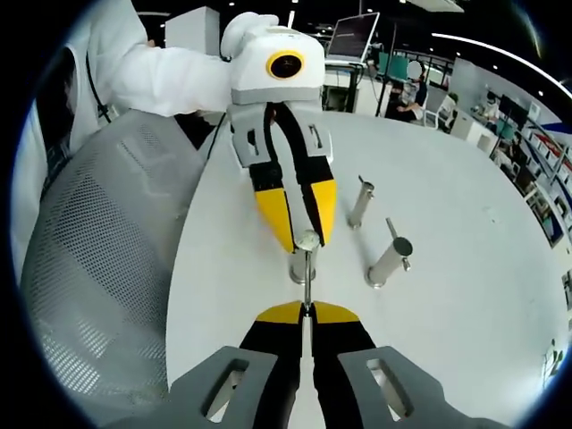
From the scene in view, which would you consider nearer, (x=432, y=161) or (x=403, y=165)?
(x=403, y=165)

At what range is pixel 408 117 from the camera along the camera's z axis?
68.91 inches

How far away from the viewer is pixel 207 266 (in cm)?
18.6

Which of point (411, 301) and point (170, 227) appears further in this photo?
point (170, 227)

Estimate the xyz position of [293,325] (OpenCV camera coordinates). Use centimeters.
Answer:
(-0.2, 4.8, 7.8)

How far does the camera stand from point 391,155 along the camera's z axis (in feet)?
1.193

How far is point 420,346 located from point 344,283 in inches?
4.42

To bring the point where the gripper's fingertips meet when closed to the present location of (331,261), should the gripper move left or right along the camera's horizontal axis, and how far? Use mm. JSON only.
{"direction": "right", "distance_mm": 32}

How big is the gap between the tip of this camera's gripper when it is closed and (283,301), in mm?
48

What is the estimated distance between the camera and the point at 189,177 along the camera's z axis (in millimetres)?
282

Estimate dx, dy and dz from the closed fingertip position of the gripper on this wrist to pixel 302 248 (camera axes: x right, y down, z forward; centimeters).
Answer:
(0.0, -4.1, 0.7)

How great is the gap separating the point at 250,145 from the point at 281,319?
4.71 inches

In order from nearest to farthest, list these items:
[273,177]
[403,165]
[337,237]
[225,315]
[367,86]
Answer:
[273,177]
[225,315]
[337,237]
[403,165]
[367,86]

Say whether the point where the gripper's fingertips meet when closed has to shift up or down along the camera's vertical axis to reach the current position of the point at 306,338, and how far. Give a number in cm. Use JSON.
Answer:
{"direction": "down", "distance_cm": 4.3}

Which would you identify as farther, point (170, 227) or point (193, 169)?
point (193, 169)

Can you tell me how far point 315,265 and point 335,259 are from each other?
23mm

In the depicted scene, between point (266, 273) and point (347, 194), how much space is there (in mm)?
162

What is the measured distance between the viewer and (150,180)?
0.213 metres

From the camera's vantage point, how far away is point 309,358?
0.433ft

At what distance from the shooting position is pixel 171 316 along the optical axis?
0.144 m

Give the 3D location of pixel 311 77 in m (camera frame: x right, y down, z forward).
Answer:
(0.011, -0.111, 0.118)

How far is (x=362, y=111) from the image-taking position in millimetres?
1841

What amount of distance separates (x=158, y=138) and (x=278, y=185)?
252 mm

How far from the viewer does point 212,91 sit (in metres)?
0.166

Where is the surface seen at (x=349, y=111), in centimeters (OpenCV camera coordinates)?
(25.6, -53.5, 81.1)

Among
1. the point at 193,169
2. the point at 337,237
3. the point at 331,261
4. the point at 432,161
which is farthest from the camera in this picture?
the point at 432,161

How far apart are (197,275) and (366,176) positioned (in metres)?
0.289
